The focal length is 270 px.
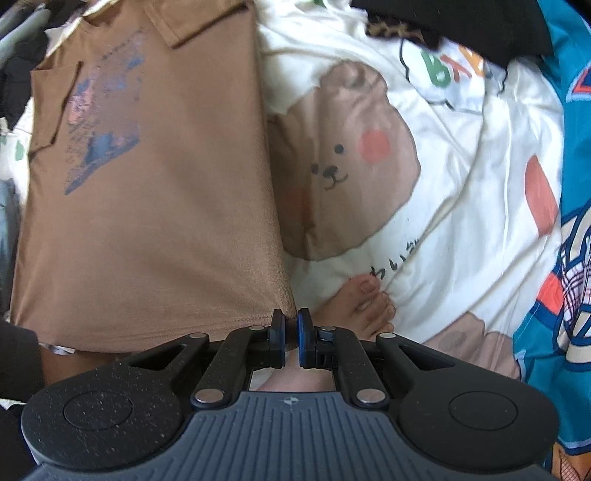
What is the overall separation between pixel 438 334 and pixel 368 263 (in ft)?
0.435

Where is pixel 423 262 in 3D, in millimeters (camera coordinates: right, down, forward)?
(151, 15, 284)

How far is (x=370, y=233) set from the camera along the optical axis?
0.966 feet

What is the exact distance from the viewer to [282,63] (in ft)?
0.918

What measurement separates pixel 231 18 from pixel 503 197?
0.423 metres

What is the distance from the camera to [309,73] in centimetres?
27.7

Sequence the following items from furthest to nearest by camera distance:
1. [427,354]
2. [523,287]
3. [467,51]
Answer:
[523,287]
[467,51]
[427,354]

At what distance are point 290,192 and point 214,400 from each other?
0.269 metres

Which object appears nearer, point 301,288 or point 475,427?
point 475,427

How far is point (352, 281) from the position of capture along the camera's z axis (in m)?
0.293

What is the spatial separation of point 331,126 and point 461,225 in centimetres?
18.9

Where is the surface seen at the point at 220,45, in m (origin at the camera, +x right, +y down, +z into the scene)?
(-0.078, -0.227, 0.236)

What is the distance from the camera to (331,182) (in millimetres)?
296

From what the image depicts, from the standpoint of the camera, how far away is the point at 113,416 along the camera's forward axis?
4.3 cm

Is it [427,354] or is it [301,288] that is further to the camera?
[301,288]

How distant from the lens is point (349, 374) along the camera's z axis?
67 mm

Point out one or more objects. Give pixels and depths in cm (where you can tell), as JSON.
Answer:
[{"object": "teal printed garment", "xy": [565, 259]}, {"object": "bedspread", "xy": [462, 185], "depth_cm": 25.9}]

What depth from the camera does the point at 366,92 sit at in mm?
273
